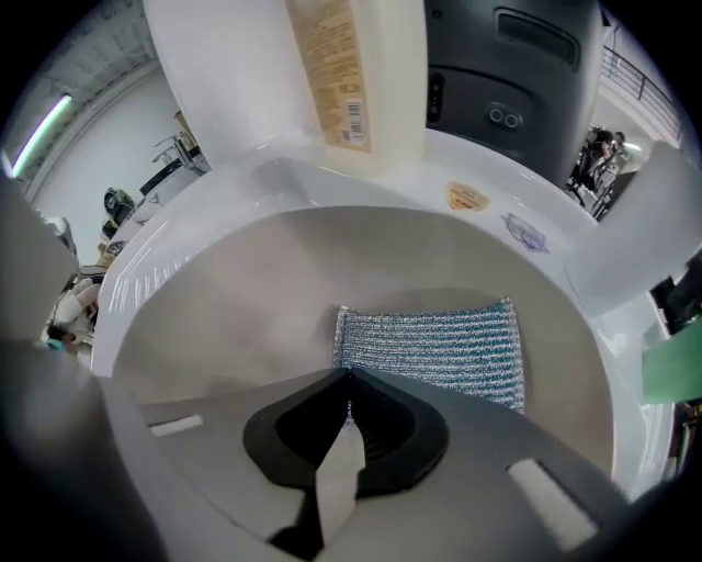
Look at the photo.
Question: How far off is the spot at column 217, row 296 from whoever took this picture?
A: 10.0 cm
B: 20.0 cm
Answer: A

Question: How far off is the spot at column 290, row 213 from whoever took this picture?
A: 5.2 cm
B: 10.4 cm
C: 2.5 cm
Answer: B

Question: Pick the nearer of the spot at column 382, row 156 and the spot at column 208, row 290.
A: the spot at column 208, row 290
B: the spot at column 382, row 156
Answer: A

